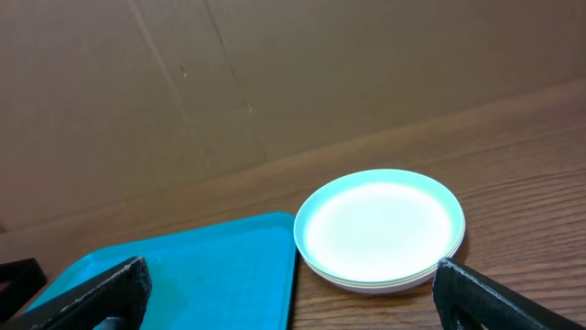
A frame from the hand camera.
teleop here, will the pale top plate at (x=380, y=227) fit between the pads at 30 cm open? Answer in JSON. -> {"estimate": true}
Looking at this photo, what's the depth of the pale top plate at (x=380, y=227) in centimetres? Round it. Answer in JSON. -> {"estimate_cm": 35}
